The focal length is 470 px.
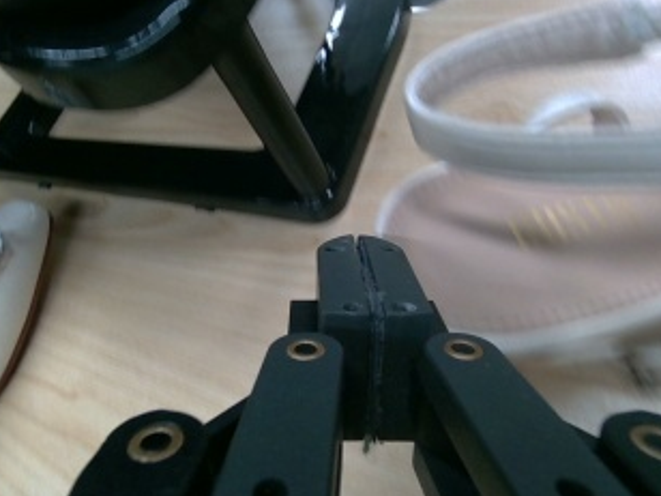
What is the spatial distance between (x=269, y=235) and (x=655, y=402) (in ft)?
0.493

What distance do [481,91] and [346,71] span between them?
6.3cm

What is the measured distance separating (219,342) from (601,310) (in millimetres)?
138

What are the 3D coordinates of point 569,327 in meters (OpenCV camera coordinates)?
(0.071, 0.024, 0.141)

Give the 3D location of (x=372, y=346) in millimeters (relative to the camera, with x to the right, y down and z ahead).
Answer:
(7, 17, 80)

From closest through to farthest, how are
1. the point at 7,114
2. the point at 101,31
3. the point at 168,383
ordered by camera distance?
1. the point at 101,31
2. the point at 168,383
3. the point at 7,114

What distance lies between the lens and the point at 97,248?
243 mm

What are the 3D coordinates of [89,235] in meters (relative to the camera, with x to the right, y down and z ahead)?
(-0.132, -0.007, 0.250)

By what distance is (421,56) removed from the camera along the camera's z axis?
228 millimetres

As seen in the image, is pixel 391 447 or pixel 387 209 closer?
pixel 391 447

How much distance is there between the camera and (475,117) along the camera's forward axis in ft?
0.661

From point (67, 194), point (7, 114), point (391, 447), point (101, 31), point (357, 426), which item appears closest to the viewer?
point (357, 426)

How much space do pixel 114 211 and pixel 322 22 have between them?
15.8 centimetres

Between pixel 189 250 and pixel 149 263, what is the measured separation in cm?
2.3

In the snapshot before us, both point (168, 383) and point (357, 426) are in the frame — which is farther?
point (168, 383)

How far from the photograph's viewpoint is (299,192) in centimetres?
19.1

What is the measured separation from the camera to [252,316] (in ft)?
0.631

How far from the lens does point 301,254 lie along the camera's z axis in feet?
0.651

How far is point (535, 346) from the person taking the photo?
141 mm

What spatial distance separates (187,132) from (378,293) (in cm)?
20.9

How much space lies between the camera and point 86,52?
0.124 metres

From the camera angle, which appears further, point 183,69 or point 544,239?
point 544,239

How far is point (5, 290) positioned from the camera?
0.695 ft
